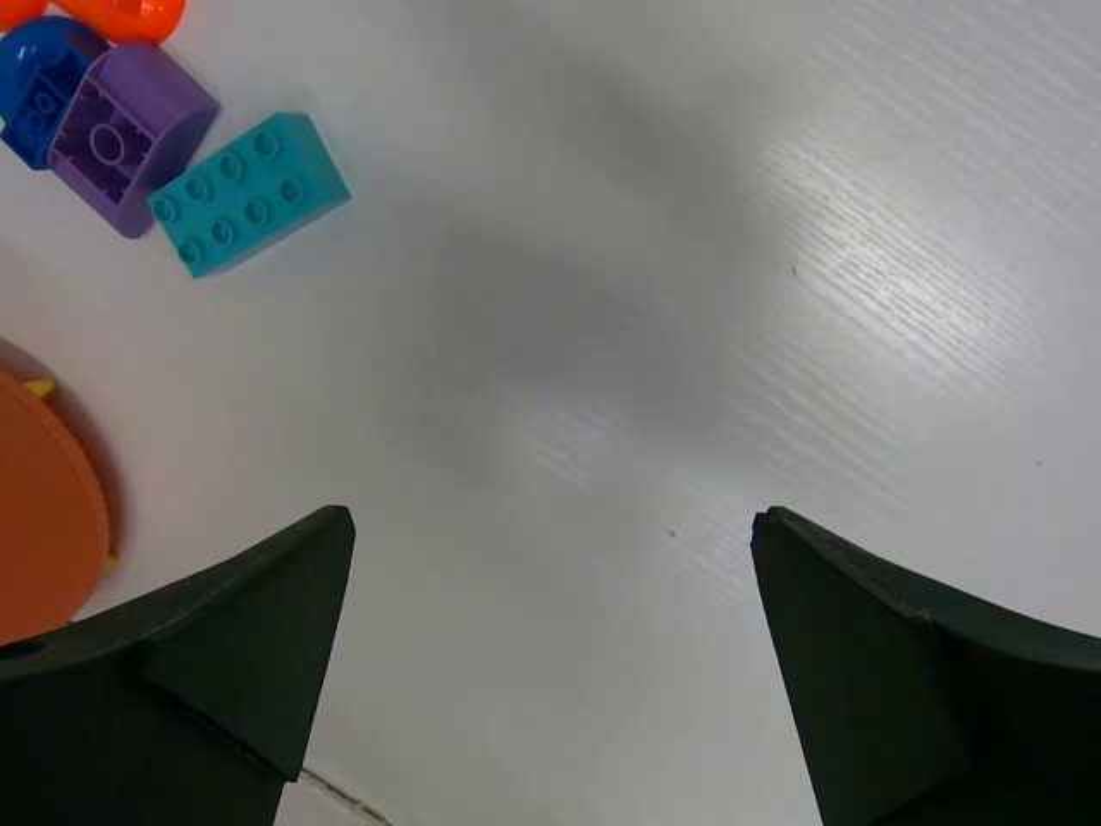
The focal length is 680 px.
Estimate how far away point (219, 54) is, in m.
0.23
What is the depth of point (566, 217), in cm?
23.0
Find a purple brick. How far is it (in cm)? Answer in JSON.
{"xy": [140, 116], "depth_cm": 22.4}
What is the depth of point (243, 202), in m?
0.23
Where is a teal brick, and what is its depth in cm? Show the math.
Position in the image: (272, 181)
Edge pixels: (170, 240), (326, 148)
Apparent size = sqrt((326 - 170)**2 + (240 - 148)**2) = 181 px
Physical size ~ 6.6 cm
Depth = focal length * physical size / apparent size = 680 * 6.6 / 181 = 24.8 cm
